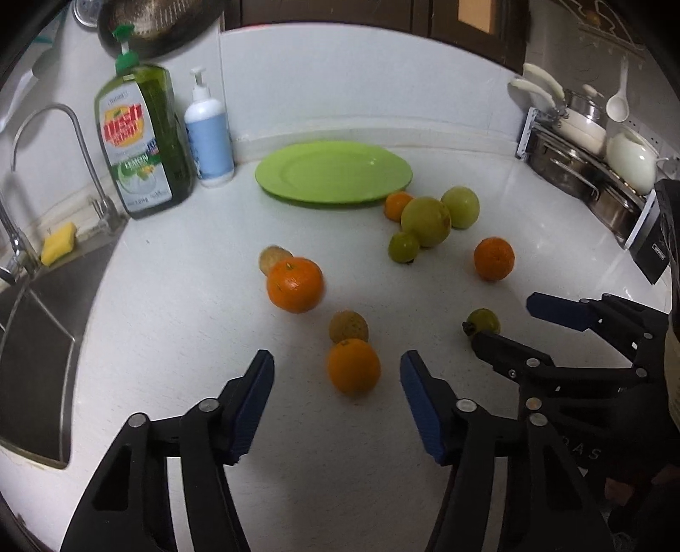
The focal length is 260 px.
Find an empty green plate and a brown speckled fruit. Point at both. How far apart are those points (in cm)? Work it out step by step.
Empty green plate: pixel (334, 172), depth ~ 35.4 cm
Brown speckled fruit: pixel (349, 326), depth ~ 16.5 cm
Difference in the image plane ~ 19.3 cm
Depth difference = 35.4 - 16.5 = 18.9 cm
Straight-line distance = sqrt(difference in the image plane**2 + depth difference**2) = sqrt(19.3**2 + 18.9**2) = 27.0 cm
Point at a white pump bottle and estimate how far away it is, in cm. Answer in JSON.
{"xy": [209, 136], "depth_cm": 28.1}
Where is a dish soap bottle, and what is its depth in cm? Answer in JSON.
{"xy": [143, 140], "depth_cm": 21.9}
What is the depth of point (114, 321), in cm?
18.3
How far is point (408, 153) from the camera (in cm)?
44.5
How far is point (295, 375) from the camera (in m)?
0.165
